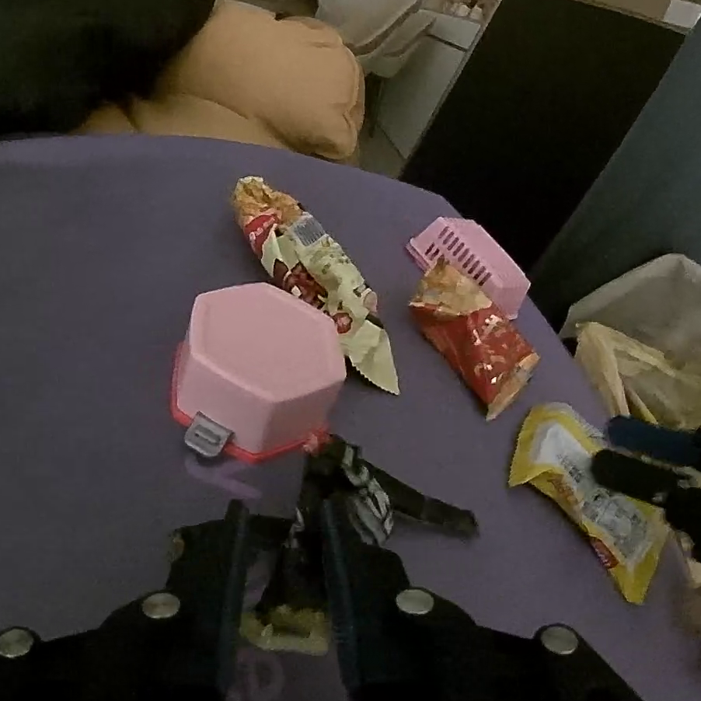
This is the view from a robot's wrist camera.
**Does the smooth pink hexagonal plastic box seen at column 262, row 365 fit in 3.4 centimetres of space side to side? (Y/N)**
N

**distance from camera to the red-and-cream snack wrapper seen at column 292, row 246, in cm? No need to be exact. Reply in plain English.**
In this image, the depth of the red-and-cream snack wrapper seen at column 292, row 246 is roughly 23 centimetres.

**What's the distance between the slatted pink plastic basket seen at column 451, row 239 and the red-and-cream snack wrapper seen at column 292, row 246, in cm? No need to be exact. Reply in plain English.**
Measured in 3D, the distance from the slatted pink plastic basket seen at column 451, row 239 to the red-and-cream snack wrapper seen at column 292, row 246 is 13 centimetres.

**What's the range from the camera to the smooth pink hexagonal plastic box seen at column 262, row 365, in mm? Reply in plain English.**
The smooth pink hexagonal plastic box seen at column 262, row 365 appears at a camera distance of 163 millimetres.

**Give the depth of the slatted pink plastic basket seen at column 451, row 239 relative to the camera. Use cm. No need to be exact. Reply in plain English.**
The slatted pink plastic basket seen at column 451, row 239 sits 29 centimetres from the camera.

